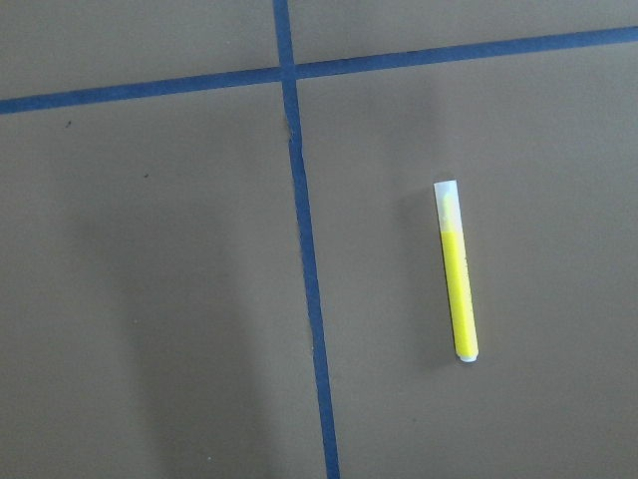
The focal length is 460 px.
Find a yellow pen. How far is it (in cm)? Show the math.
Location: (457, 271)
Endpoints: (445, 182), (468, 362)
Apparent span = √((468 - 445)² + (362 - 182)²) = 181 px
Actual span ≈ 13.4 cm
Depth = focal length × actual span / apparent span = 460 × 13.4 / 181 = 34.1 cm
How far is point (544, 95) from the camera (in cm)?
32.9
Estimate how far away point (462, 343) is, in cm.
34.0
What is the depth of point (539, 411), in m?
0.352
